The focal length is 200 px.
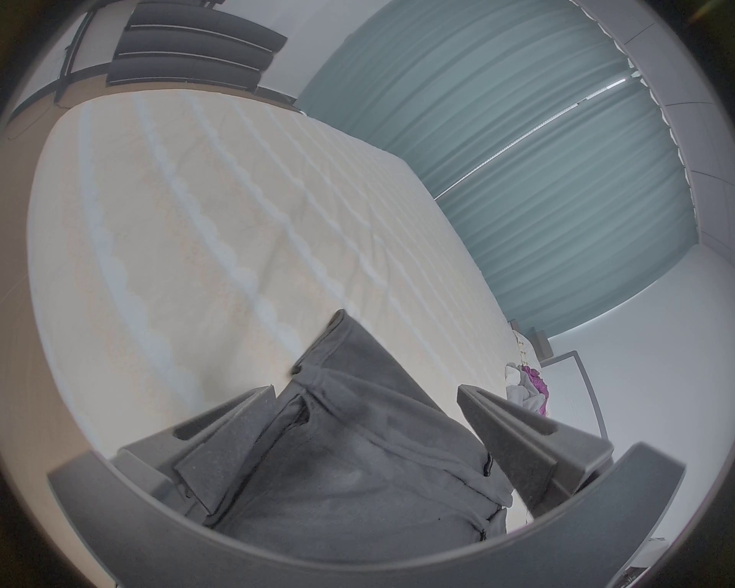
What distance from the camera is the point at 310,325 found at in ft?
0.56

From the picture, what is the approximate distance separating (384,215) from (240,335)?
0.36 metres

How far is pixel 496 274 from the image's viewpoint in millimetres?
1407

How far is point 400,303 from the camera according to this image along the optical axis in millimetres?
291

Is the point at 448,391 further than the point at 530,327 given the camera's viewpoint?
No

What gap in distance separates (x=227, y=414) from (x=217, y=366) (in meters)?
0.06

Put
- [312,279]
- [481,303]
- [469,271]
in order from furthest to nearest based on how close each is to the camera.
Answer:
[469,271] → [481,303] → [312,279]

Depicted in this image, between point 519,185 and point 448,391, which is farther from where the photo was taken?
point 519,185

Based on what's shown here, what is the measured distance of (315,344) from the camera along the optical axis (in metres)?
0.16

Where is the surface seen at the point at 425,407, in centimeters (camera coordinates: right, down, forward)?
(6.6, 12.8, 20.0)

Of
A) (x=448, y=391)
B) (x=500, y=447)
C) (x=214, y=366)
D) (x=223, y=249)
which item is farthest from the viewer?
(x=448, y=391)

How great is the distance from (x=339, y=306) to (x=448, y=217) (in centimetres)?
146.4

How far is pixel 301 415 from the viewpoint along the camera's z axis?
126 mm

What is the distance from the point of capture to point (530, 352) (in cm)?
115.1

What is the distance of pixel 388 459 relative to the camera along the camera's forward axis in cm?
14.4

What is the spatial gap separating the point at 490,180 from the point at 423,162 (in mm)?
502

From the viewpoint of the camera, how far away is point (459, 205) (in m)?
1.30

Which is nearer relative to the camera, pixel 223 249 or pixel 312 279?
pixel 223 249

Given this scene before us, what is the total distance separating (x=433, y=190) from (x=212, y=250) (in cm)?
153.6

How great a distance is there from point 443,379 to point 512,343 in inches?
42.46

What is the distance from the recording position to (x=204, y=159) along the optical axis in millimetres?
145

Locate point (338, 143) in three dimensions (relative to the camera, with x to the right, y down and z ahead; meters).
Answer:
(-0.073, -0.390, 0.434)

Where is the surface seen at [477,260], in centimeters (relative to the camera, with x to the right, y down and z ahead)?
(87.3, -26.4, 142.6)
